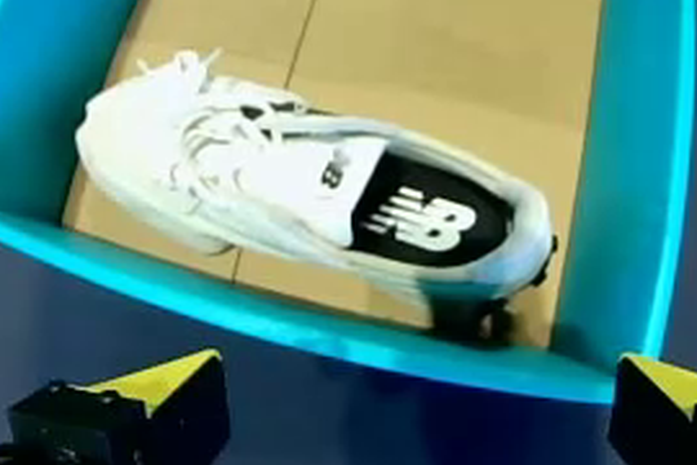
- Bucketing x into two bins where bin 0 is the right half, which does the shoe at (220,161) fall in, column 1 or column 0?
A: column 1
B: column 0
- A
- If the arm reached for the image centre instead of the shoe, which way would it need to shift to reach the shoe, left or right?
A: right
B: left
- B
